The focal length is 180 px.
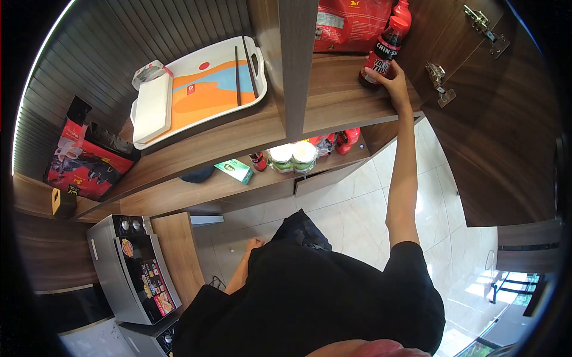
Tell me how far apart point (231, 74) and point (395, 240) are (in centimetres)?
51.9

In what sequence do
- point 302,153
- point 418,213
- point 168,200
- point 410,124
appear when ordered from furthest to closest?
point 418,213 → point 168,200 → point 302,153 → point 410,124

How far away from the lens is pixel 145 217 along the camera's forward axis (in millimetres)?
675

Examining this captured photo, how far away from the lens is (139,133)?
32.3cm

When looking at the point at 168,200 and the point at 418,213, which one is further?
the point at 418,213

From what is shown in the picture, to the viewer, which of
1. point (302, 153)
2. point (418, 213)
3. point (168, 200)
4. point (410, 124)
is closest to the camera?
point (410, 124)

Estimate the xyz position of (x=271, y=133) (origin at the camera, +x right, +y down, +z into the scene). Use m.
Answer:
(-0.034, -0.088, 0.352)

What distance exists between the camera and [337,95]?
0.371 metres

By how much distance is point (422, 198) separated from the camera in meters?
1.480

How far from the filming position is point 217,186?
2.529 feet

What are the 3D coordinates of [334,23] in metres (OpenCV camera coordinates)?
(0.105, -0.354, 0.298)

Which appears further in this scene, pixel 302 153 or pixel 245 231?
pixel 245 231

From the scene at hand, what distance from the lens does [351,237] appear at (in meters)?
1.450

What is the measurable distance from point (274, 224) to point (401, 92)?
145.5 cm

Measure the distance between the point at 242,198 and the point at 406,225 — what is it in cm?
117.3

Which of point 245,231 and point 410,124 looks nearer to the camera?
point 410,124

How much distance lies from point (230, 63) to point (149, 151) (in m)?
0.298

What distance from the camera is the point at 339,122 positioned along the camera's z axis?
358 mm

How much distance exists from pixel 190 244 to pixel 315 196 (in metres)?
1.077

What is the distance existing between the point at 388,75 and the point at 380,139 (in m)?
0.394

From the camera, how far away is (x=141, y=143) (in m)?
0.328

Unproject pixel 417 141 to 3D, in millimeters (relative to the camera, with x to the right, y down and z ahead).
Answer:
(1436, -405, 1642)

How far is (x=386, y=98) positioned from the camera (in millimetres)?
373
